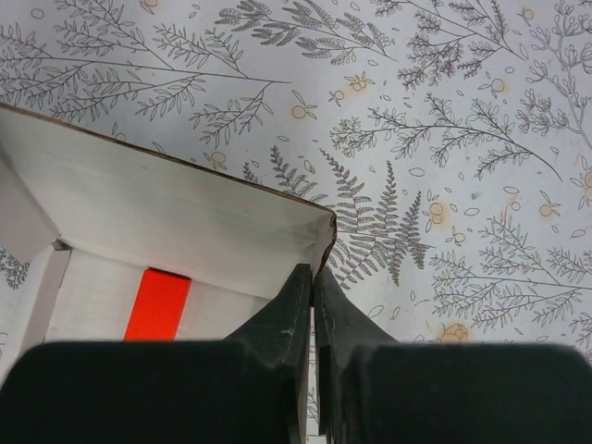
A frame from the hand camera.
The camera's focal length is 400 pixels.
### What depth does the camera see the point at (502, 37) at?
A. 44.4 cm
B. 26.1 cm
B.

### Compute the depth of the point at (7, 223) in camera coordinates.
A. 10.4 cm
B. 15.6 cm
B.

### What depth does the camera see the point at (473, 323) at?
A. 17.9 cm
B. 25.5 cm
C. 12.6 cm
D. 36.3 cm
B.

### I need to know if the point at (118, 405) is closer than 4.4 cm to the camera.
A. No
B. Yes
B.

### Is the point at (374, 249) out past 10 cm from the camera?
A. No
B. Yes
B.

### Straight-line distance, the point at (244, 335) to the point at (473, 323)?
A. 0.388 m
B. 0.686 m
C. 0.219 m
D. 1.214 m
C.

